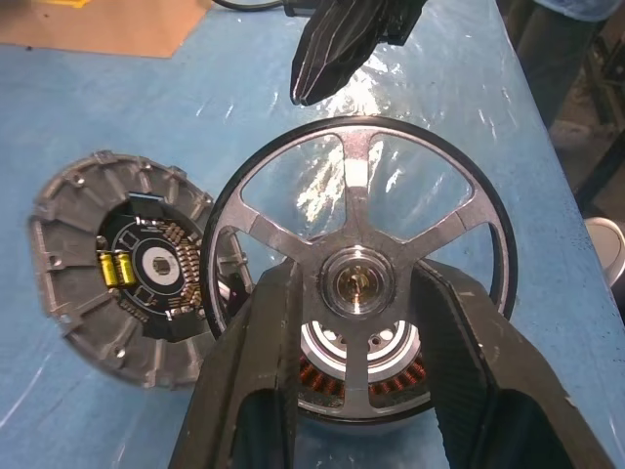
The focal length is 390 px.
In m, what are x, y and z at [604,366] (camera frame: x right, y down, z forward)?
(0.144, 0.063, 0.185)

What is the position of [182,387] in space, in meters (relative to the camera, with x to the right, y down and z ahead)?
(-0.042, 0.048, 0.123)

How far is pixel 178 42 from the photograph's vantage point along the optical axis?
39.5 cm

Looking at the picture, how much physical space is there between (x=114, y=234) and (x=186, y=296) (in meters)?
0.035

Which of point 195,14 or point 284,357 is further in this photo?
point 195,14

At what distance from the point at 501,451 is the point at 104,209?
0.430 ft

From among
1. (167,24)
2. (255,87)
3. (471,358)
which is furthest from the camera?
(167,24)

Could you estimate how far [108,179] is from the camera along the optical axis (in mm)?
137

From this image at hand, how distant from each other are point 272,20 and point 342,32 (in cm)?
31.0

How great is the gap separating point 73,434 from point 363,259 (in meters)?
0.164

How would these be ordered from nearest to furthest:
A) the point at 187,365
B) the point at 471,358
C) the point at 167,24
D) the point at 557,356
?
the point at 471,358
the point at 187,365
the point at 557,356
the point at 167,24

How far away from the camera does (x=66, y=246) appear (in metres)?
0.114

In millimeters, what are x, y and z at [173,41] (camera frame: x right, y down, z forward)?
(-146, -208, 397)

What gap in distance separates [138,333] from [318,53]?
0.133m

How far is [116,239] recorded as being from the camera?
13.2cm

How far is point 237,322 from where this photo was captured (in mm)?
70

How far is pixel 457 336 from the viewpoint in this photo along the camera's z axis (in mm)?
67

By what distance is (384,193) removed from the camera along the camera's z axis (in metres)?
0.256

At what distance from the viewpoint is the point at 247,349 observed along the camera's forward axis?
0.207ft

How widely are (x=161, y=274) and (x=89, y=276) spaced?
0.095ft

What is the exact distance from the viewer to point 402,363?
159 millimetres

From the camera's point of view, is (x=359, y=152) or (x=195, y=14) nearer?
(x=359, y=152)
